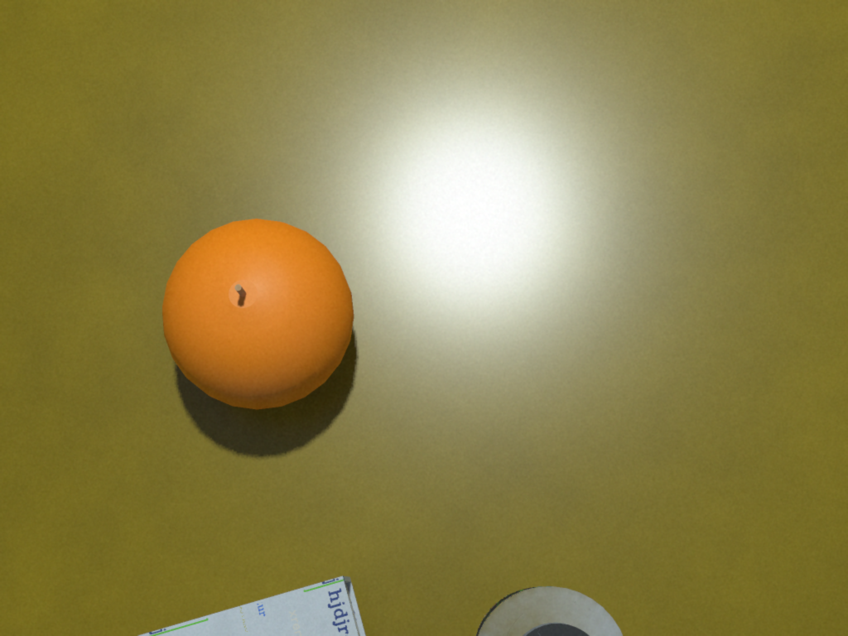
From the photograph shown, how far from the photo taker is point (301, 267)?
18.95 inches

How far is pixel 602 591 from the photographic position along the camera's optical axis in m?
0.513

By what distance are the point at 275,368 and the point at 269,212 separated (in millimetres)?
100

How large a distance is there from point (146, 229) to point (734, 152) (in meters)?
0.258

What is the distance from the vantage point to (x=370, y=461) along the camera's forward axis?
0.528m

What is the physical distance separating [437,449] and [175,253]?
14.2 centimetres

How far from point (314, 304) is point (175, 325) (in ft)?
0.178

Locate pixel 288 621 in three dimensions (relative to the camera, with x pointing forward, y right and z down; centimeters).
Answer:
(48.7, -5.2, 11.6)

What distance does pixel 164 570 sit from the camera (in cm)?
52.2

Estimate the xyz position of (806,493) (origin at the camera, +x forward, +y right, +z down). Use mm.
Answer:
(518, 156, 72)

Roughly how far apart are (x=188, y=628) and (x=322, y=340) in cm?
12.2

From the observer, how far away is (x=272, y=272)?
0.477 metres

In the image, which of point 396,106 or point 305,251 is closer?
point 305,251

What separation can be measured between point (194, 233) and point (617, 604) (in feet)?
0.780

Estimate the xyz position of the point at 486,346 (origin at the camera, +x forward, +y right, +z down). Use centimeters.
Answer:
(53.7, 2.6, 1.2)

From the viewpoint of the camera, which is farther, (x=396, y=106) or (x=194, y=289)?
(x=396, y=106)

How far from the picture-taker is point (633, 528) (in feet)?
1.700

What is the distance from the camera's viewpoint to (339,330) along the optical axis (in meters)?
0.491

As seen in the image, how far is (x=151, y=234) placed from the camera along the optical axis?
553 millimetres

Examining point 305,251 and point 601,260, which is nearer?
point 305,251

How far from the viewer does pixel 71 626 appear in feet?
1.703
